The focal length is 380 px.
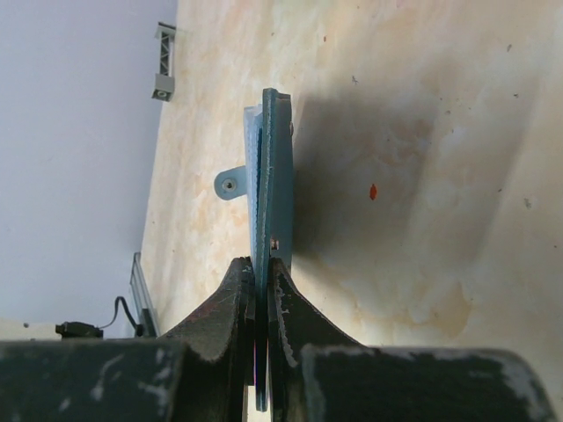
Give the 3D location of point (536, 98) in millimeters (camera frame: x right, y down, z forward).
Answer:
(81, -36, 122)

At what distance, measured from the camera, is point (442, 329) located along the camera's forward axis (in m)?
0.14

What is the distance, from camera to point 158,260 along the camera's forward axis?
0.61m

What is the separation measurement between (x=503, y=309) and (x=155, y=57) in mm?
748

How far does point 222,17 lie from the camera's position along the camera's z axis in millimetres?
429

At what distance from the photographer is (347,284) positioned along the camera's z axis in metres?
0.20

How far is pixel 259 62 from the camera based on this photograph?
0.32m

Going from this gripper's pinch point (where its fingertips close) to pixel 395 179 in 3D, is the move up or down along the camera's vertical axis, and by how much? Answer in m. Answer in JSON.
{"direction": "up", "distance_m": 0.035}

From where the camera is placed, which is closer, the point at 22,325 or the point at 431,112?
the point at 431,112

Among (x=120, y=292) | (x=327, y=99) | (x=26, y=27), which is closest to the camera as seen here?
(x=327, y=99)

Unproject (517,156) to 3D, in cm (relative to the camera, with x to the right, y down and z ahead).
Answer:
(7.7, -1.8, 12.5)

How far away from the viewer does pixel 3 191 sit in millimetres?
683

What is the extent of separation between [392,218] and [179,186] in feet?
1.33

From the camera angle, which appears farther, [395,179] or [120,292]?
[120,292]

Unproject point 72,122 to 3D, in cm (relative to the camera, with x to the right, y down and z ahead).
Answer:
(-39.0, -16.5, 69.6)

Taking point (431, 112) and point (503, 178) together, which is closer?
point (503, 178)

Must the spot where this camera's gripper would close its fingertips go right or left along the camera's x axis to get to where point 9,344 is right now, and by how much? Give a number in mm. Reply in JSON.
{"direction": "left", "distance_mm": 17}

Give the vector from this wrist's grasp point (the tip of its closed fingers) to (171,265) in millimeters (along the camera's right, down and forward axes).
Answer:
(-147, 55, 381)

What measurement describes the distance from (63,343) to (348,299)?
0.17 m

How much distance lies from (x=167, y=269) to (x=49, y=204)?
1.138ft

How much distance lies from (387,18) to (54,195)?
729 mm

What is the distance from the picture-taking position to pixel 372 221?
0.18 metres

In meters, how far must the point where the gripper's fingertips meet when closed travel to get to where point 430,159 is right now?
0.08

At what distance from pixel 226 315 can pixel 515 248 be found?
96 millimetres

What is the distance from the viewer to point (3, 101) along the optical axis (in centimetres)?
64.1

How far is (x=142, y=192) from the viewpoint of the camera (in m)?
0.79

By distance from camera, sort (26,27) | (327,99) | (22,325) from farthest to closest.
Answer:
(26,27) → (22,325) → (327,99)
